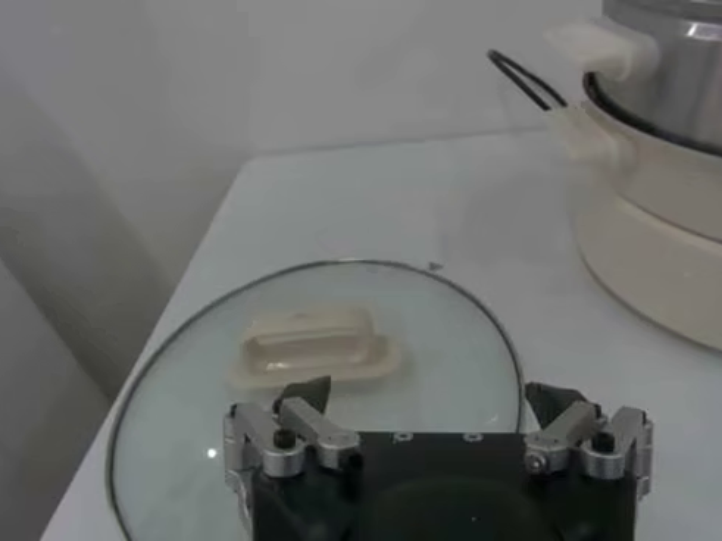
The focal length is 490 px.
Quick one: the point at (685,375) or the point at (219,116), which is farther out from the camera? the point at (219,116)
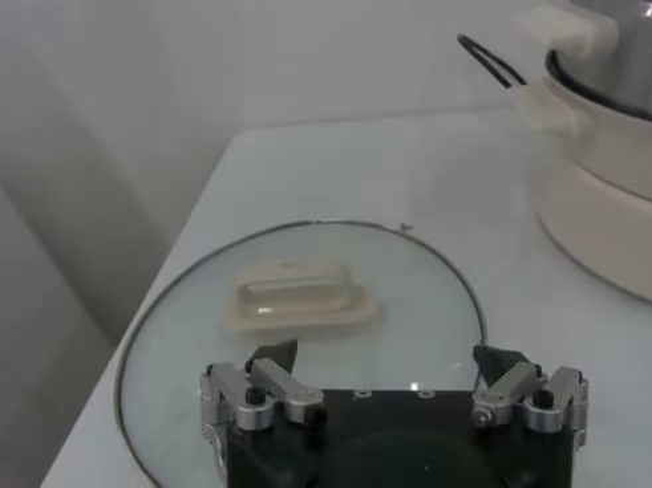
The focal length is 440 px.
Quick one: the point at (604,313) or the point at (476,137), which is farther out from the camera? the point at (476,137)
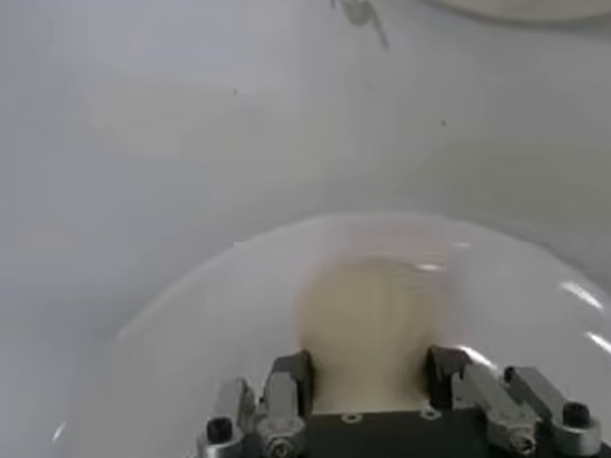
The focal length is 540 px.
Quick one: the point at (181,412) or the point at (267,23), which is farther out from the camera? the point at (267,23)
